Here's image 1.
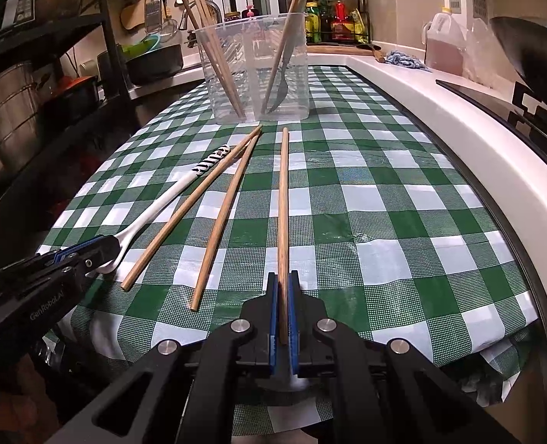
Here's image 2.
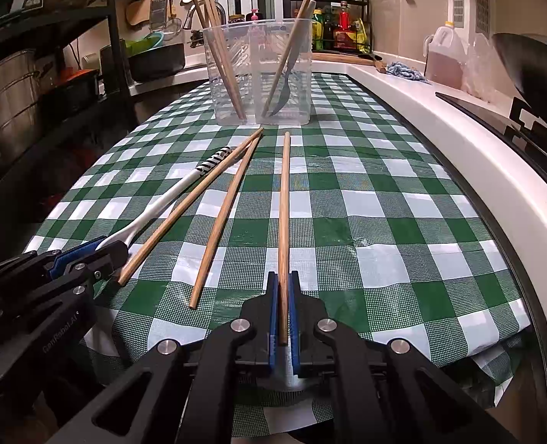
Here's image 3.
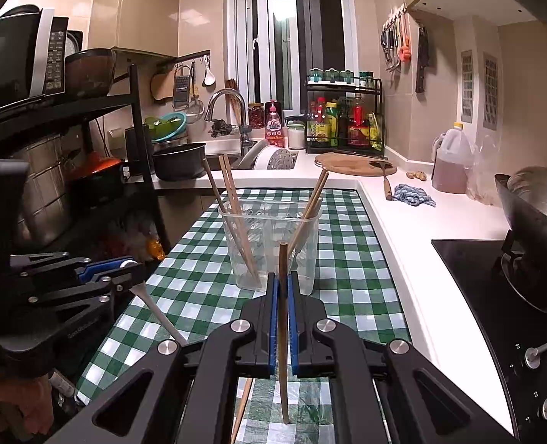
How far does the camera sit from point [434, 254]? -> Depth: 0.370 m.
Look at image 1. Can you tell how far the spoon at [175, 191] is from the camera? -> Approximately 0.204 m.
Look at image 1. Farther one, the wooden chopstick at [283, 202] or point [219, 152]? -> The more distant is point [219, 152].
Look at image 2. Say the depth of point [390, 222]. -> I'd estimate 0.161 m.
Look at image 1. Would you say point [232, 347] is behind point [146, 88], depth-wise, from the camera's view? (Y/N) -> N
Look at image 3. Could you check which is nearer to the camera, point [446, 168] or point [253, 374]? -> Going with point [253, 374].
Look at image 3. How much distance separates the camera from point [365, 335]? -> Looks like 0.303 m.
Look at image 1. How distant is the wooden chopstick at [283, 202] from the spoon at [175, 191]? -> They're about 0.103 m apart.
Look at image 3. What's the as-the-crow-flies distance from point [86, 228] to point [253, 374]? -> Just about 0.784 m.
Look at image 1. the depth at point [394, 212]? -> I'd estimate 0.160 m.
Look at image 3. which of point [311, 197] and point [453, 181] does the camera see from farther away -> Looks like point [453, 181].
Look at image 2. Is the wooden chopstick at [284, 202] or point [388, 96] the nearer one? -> Closer: the wooden chopstick at [284, 202]
